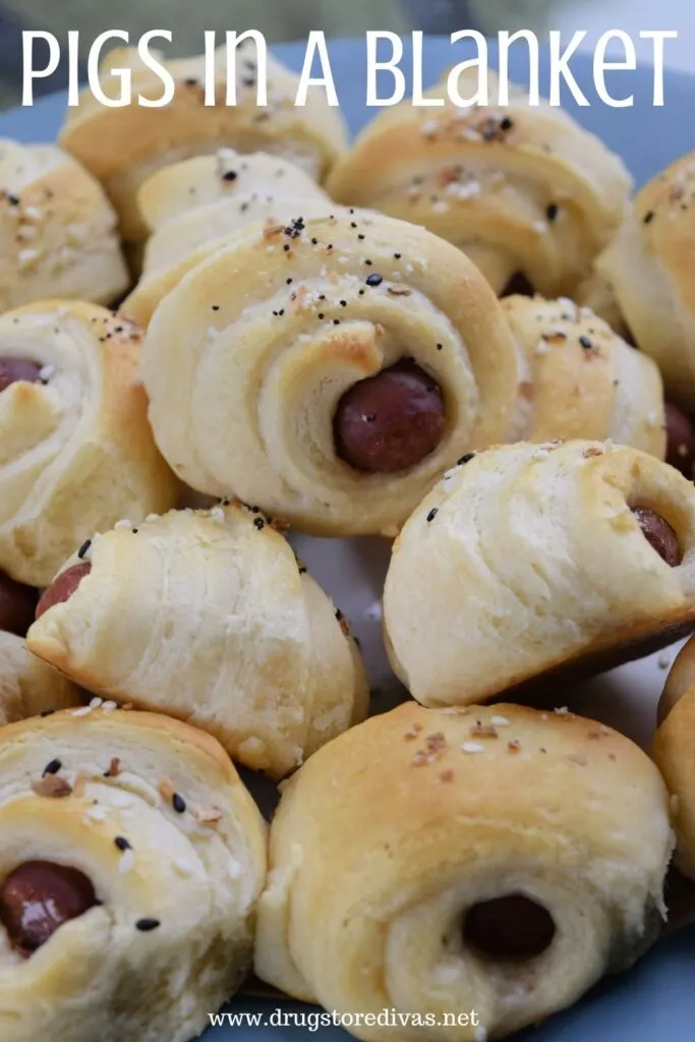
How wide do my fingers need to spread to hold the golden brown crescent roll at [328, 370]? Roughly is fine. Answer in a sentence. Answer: It measures about 55 mm.
